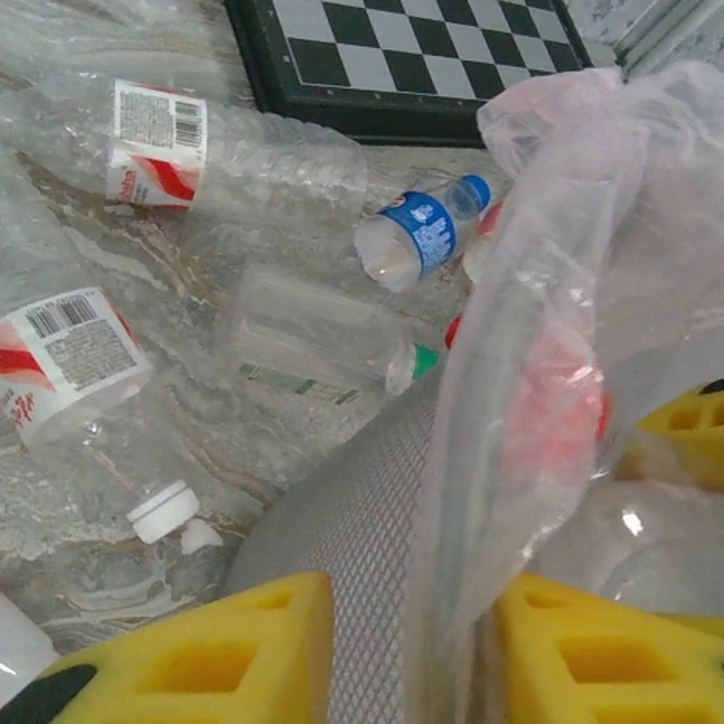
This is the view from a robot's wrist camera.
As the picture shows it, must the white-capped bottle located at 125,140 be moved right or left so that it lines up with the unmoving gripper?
right
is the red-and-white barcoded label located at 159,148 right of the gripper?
No.
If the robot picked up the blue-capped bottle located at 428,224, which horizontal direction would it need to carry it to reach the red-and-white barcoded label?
left
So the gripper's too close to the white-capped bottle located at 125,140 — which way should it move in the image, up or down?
down
